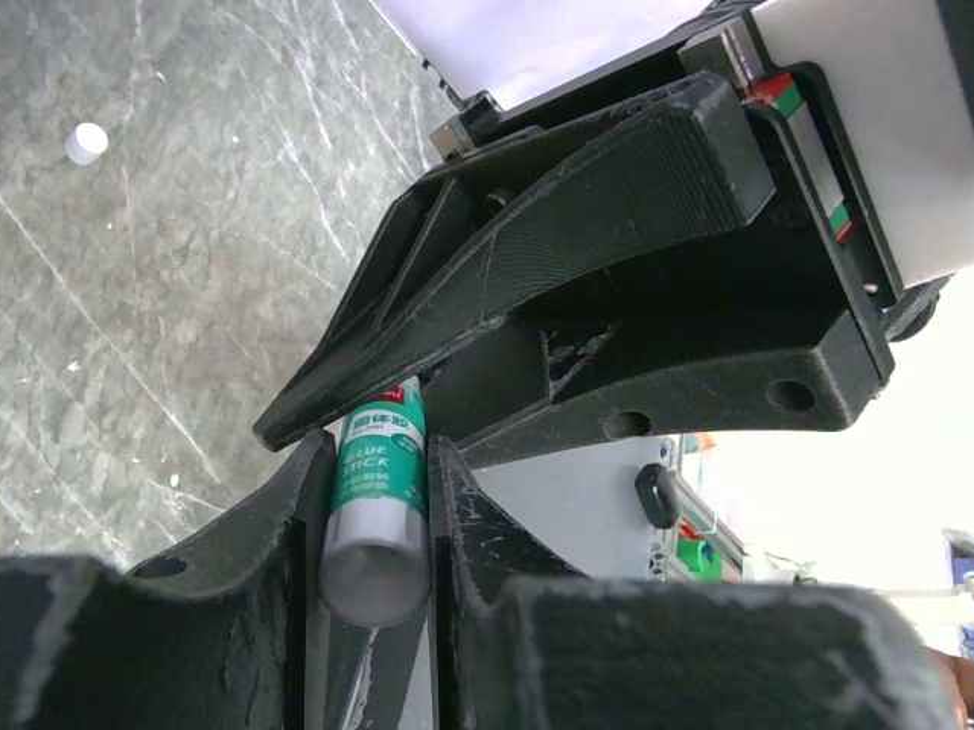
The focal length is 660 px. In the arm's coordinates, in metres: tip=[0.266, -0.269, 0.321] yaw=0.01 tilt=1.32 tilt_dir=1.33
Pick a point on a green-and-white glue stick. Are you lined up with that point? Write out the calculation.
Green-and-white glue stick: at (379, 479)
Going straight down, the gripper lands at: (15, 525)
Error right in the picture ≈ -0.020 m (measured parallel to the ground, though from here the point appears right of the landing spot)
Error up in the picture ≈ -0.013 m (measured parallel to the ground, though from here the point appears above the landing spot)
Picture right, in the arm's axes = (cos(yaw), sin(yaw)) = (cos(0.01), sin(0.01)) = (1.000, 0.010)
Picture up, in the arm's axes = (-sin(yaw), cos(yaw)) = (-0.010, 1.000)
Move = error right × picture right + error up × picture up = -0.020 × (1.000, 0.010) + (-0.013) × (-0.010, 1.000) = (-0.020, -0.013) m
Goal = tip + move = (0.266, -0.269) + (-0.020, -0.013) = (0.246, -0.282) m
Length of the move = √((-0.020)² + (-0.013)²) = 0.024 m
Lined up (within 0.02 m)? 0.024 ≥ 0.02, so no
